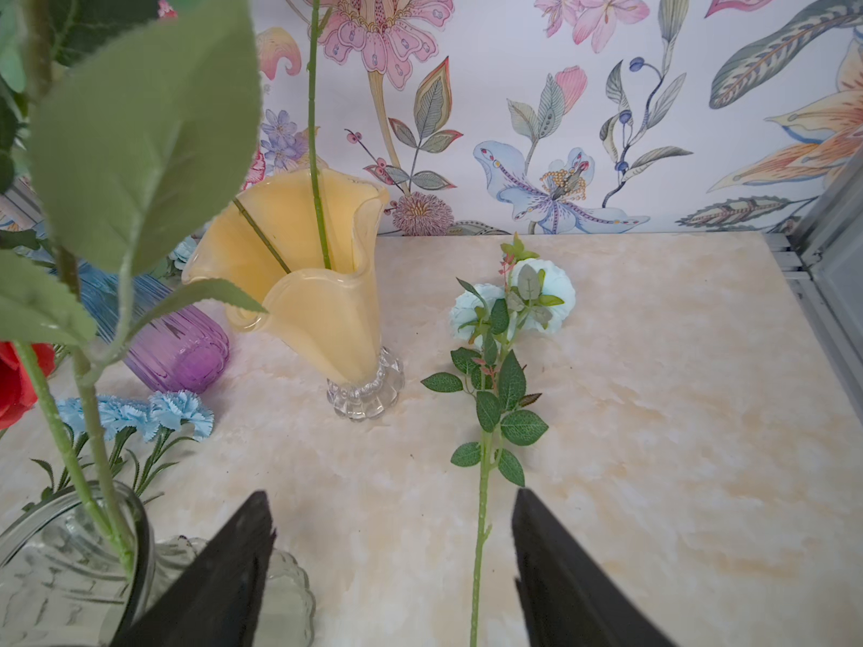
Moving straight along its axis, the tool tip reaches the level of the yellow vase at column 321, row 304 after 150 millimetres.
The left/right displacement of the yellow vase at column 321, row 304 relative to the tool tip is 47 millimetres left.
